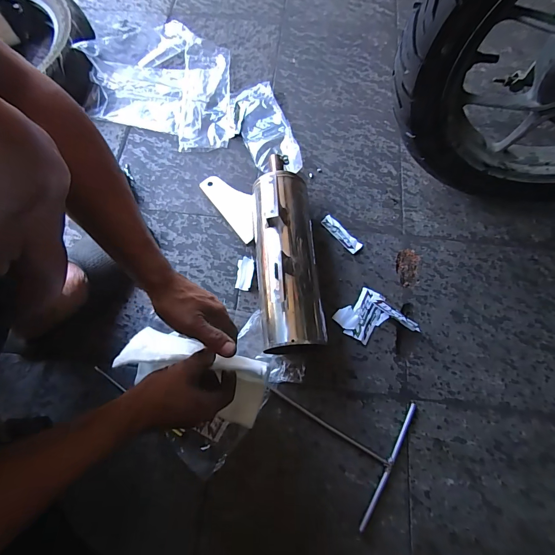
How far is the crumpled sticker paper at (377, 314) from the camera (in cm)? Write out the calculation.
Endpoints: (363, 287), (420, 332)
Real size ≈ 12.6 cm
Size in pixels = sqrt((420 - 363)^2 + (332 - 287)^2) = 73 px
Focal length ≈ 330 px
Depth = focal length * real size / size in pixels = 330 * 12.6 / 73 = 57.0 cm
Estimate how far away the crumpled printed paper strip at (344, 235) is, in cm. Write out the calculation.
Endpoints: (323, 218), (359, 251)
Real size ≈ 9.5 cm
Size in pixels = sqrt((359 - 323)^2 + (251 - 218)^2) = 49 px
Depth = focal length * real size / size in pixels = 330 * 9.5 / 49 = 64.0 cm
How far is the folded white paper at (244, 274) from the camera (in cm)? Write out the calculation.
Endpoints: (246, 256), (242, 291)
Real size ≈ 6.4 cm
Size in pixels = sqrt((246 - 242)^2 + (291 - 256)^2) = 35 px
Depth = focal length * real size / size in pixels = 330 * 6.4 / 35 = 60.3 cm
